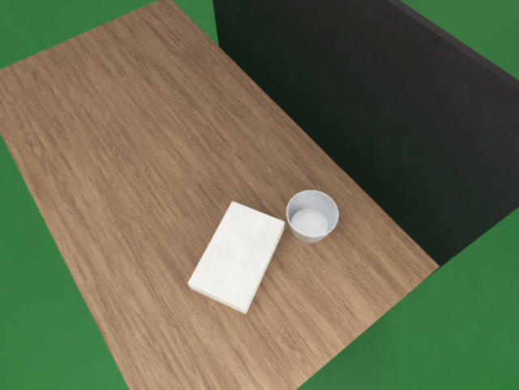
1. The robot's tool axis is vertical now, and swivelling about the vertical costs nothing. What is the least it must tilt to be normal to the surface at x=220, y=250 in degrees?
0
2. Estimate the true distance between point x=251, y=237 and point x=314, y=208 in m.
0.171
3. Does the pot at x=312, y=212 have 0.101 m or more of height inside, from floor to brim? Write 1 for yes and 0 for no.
0
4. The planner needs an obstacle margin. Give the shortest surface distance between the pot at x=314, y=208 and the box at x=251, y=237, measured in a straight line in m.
0.008
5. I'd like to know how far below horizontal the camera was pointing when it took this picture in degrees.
61
